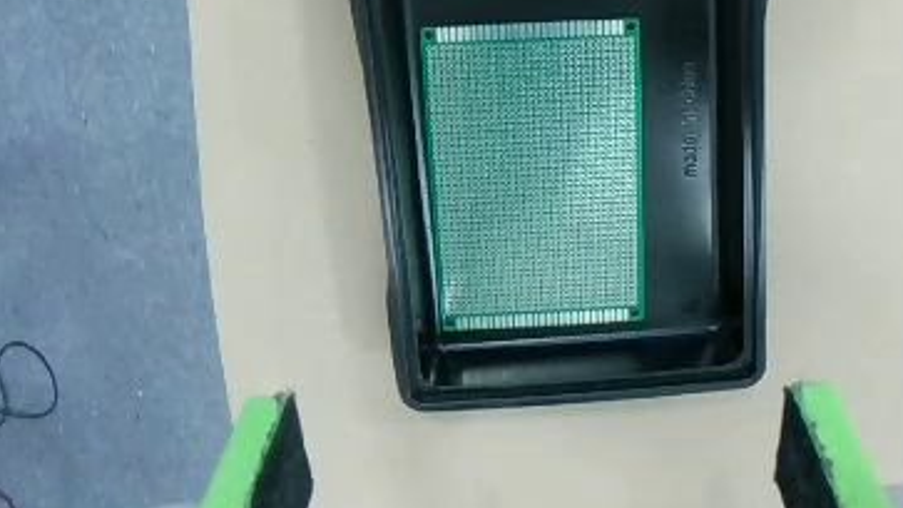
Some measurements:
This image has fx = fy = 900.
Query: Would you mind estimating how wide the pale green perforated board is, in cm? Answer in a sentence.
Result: My estimate is 7.8 centimetres.
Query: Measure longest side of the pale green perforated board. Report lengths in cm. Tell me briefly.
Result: Roughly 11.6 centimetres.
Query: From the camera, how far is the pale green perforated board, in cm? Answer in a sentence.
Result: Its depth is about 32.5 centimetres.
